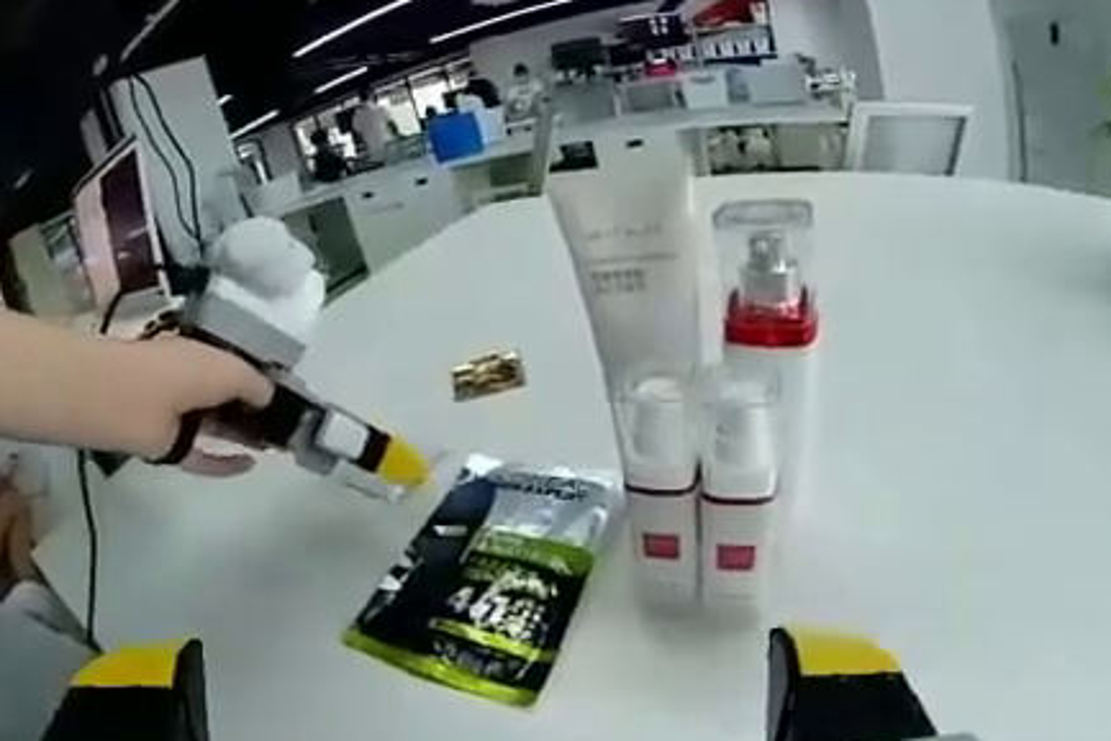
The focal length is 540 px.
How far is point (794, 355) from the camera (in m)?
0.178
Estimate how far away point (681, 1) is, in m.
3.854
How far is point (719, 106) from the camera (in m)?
2.427
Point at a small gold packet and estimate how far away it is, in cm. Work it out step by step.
Location: (486, 375)
Edges: (451, 384), (521, 366)
Size in pixels = √((521 − 451)² + (384 − 366)²) = 72 px
True size ≈ 6.5 cm
Depth = focal length × true size ÷ size in pixels = 540 × 6.5 ÷ 72 = 48.8 cm
